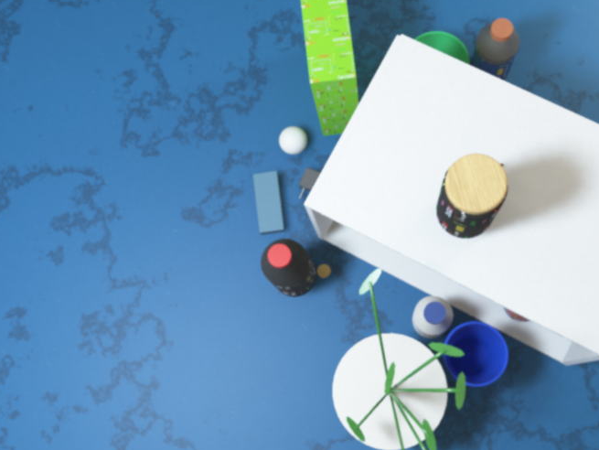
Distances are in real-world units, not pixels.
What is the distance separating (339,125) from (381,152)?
217mm

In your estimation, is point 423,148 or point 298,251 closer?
point 423,148

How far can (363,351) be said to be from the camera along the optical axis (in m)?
1.066

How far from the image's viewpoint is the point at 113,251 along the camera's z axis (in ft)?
4.170

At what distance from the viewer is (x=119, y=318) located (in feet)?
4.094

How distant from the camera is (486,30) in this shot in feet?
3.812

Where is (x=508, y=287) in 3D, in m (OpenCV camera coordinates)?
(0.254, 0.076, 0.977)

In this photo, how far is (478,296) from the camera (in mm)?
1188

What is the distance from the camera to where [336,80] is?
1.059m

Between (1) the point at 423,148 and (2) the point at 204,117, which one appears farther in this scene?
(2) the point at 204,117

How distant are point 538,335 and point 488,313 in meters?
0.076

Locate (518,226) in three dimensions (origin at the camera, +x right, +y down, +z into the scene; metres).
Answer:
(0.269, 0.002, 0.991)

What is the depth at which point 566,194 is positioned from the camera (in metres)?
0.992

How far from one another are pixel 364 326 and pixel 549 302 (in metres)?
0.318

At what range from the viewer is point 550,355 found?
1.160 m

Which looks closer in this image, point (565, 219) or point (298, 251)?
point (565, 219)

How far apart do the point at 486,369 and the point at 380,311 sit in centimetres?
17.4
